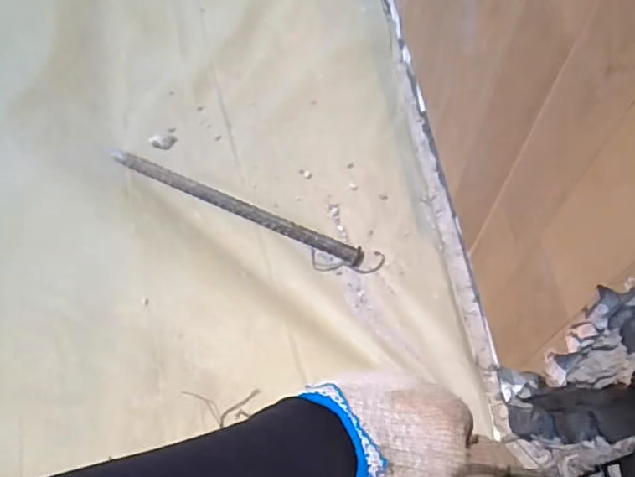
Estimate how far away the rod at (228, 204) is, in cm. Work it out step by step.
Opposite edges: (113, 158), (363, 262)
Real span ≈ 32.0 cm
Apparent span = √((363 - 113)² + (262 - 158)²) = 271 px
Focal length ≈ 550 px
Distance = focal length · real span / apparent span = 550 · 32.0 / 271 = 64.9 cm
